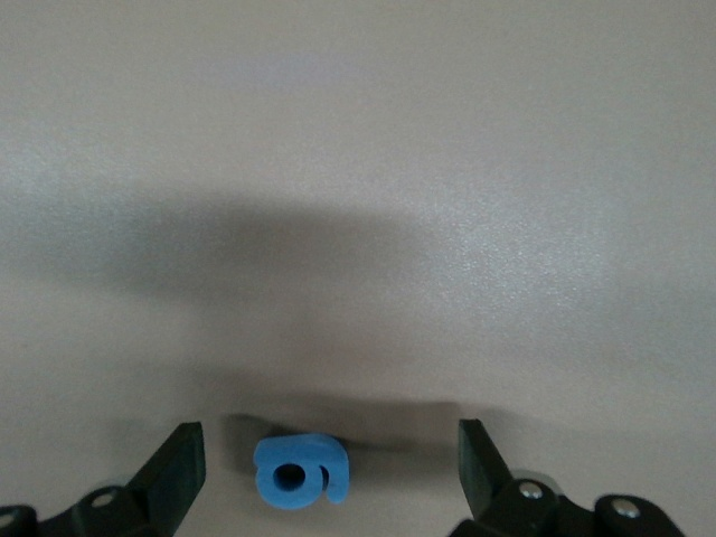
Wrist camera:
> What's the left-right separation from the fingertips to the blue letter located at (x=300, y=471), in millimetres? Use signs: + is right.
-11
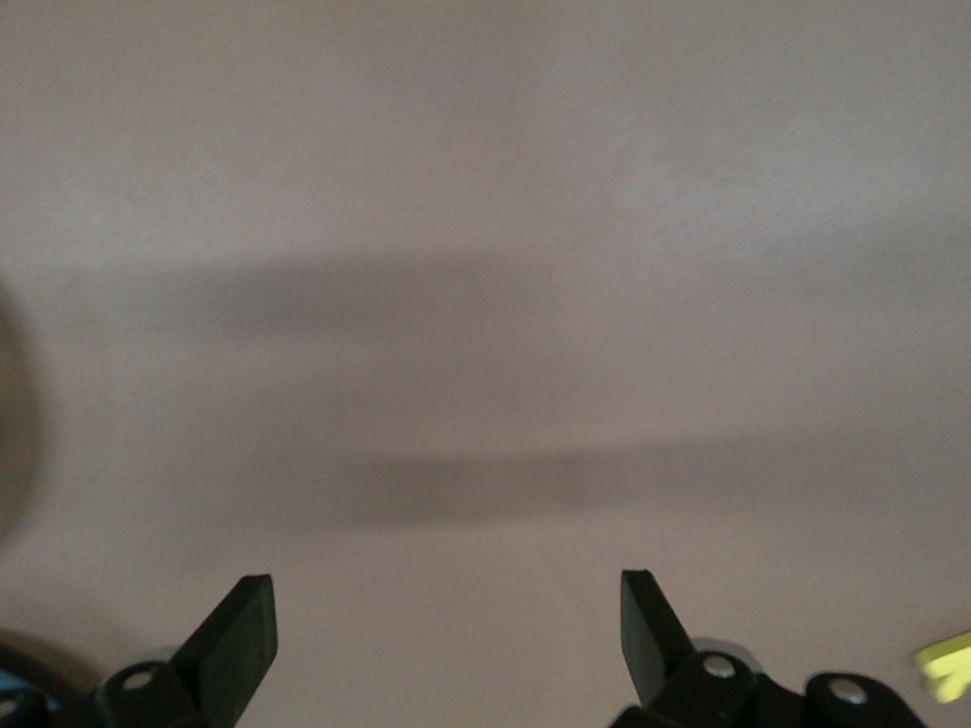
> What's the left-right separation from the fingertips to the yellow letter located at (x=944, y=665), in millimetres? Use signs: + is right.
210
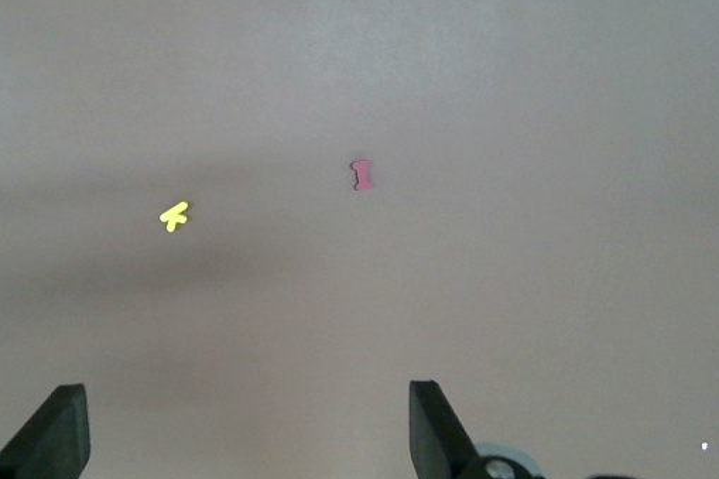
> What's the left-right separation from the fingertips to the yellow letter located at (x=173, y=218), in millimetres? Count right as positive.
-108
